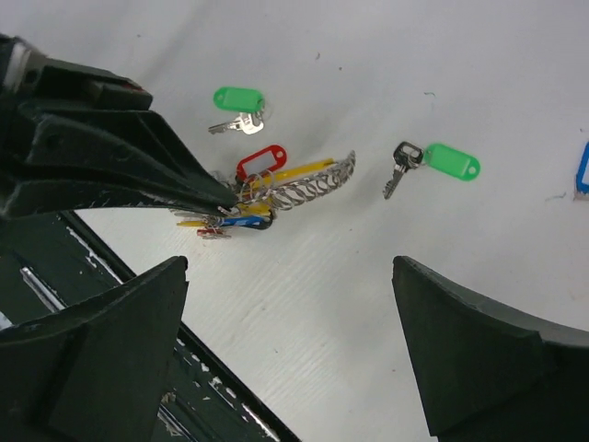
hey, could you tell me where the green-tagged key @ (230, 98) is compared to the gripper's fingertips? i'd like x, y, z in mm, with the camera's axes being x right, y down, z forward. (-58, -131, 184)
Estimate the red tag's position minus the fingertip point, component-wise along the camera axes x right, y down, z forward, in mm. (-20, -75, 180)
